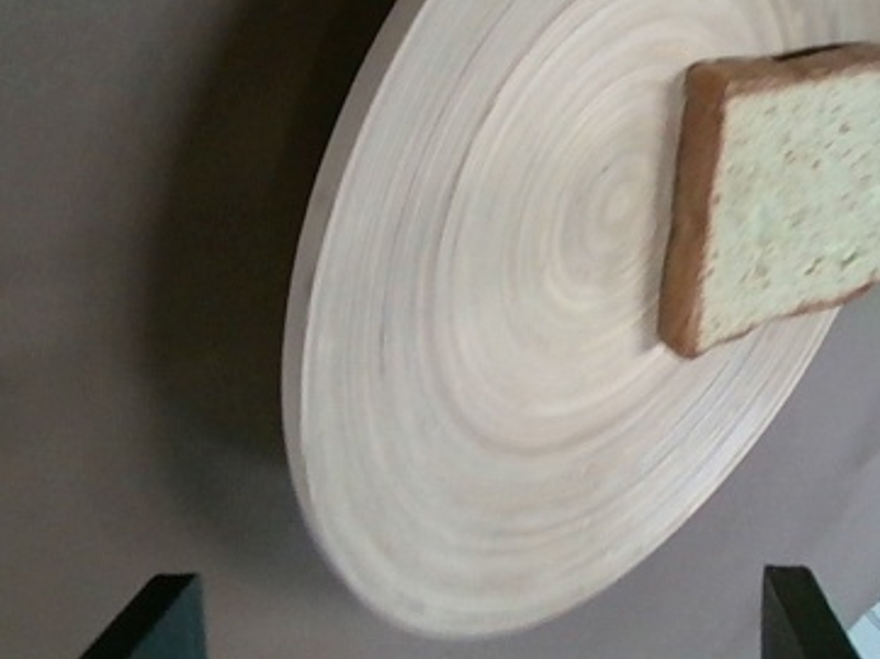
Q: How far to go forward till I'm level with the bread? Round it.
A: about 20 centimeters
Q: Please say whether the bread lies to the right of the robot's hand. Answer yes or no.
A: yes
